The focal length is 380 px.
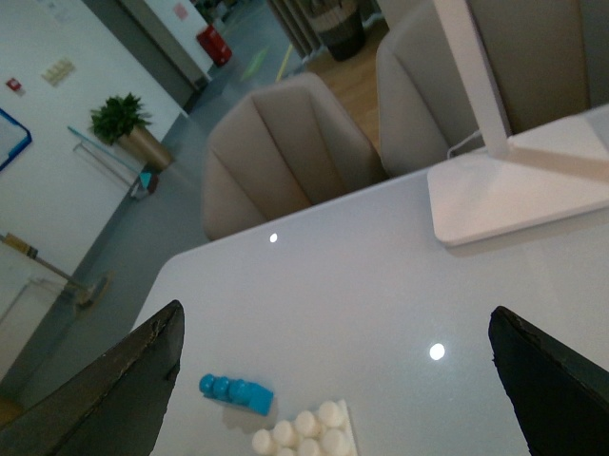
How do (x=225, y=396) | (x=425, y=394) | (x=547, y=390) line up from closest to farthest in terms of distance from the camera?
1. (x=547, y=390)
2. (x=425, y=394)
3. (x=225, y=396)

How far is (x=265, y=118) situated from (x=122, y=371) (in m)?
0.876

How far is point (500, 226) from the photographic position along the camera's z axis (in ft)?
1.749

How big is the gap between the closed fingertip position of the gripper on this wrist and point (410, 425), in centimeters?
39.7

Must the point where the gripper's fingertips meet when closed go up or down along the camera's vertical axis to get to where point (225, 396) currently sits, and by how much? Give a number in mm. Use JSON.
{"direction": "down", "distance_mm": 210}

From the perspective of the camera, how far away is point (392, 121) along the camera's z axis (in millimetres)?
771

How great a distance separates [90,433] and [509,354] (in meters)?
0.089

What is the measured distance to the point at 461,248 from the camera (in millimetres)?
567

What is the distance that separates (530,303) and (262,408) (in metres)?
0.375

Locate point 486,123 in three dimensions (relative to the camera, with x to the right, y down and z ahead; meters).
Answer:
(0.259, -0.155, 0.536)

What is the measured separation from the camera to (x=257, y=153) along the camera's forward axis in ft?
3.043

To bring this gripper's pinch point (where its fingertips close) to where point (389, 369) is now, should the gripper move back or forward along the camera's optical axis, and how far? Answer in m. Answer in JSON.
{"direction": "forward", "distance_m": 0.389}

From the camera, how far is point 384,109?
784 mm

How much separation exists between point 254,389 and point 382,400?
17.8cm

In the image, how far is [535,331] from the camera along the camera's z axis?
8.6 centimetres

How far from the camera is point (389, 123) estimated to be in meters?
0.778

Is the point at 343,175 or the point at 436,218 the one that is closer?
the point at 436,218

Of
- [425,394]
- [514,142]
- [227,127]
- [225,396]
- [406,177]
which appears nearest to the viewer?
[425,394]

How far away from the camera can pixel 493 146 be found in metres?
0.560

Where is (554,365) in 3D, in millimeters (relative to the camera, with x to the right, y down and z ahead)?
(51, 27, 76)

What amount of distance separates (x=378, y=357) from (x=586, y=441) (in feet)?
1.515

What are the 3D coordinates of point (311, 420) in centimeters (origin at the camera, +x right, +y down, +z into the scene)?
(0.9, 24.0, 48.0)

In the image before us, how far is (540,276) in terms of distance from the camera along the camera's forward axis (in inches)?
18.70

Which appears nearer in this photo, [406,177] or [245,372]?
[245,372]

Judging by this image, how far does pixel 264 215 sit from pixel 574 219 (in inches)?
26.87

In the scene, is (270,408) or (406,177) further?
(406,177)

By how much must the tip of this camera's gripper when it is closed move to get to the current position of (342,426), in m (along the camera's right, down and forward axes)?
(0.038, 0.215, 0.362)
